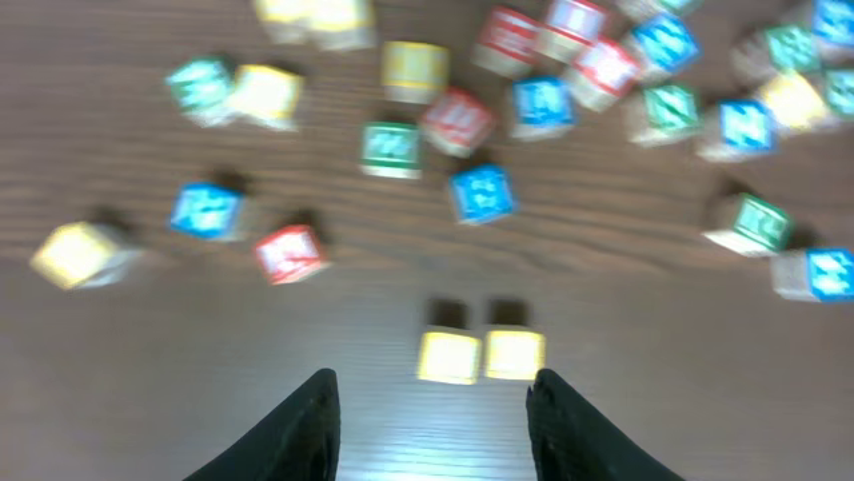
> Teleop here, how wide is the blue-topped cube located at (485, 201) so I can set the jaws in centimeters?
3.7 centimeters
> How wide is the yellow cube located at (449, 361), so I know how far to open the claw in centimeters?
3.6 centimeters
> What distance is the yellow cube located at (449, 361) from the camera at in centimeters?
27.5 centimeters
